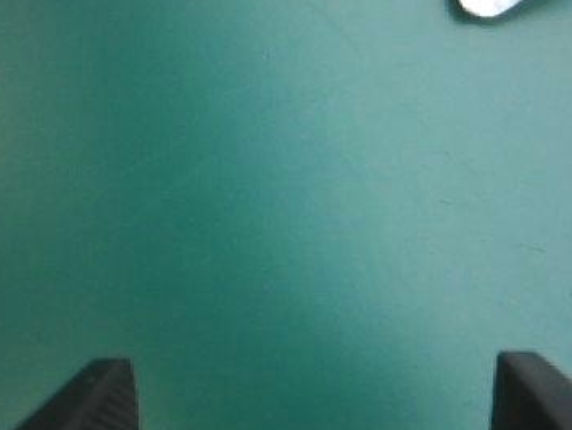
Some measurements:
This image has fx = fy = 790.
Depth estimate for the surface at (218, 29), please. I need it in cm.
38.9 cm
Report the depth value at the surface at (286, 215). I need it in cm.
37.1 cm
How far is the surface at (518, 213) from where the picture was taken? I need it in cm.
35.9 cm
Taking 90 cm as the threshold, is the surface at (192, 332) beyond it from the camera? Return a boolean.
false
